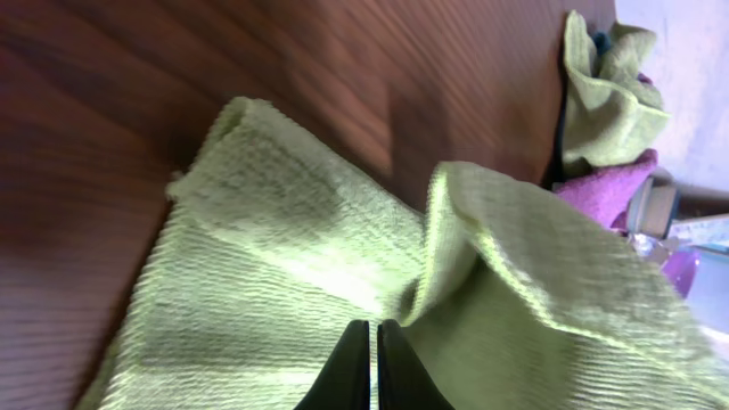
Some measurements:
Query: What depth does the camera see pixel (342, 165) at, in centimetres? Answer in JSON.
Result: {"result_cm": 14.0}
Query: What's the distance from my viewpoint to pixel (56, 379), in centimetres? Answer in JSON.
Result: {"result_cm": 10.3}
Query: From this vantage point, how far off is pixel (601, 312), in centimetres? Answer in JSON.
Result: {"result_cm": 10.7}
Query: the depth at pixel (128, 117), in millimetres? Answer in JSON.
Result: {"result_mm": 101}
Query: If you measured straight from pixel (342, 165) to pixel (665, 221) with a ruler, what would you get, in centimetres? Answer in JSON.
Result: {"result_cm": 134.1}
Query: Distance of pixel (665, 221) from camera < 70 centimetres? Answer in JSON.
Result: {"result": false}
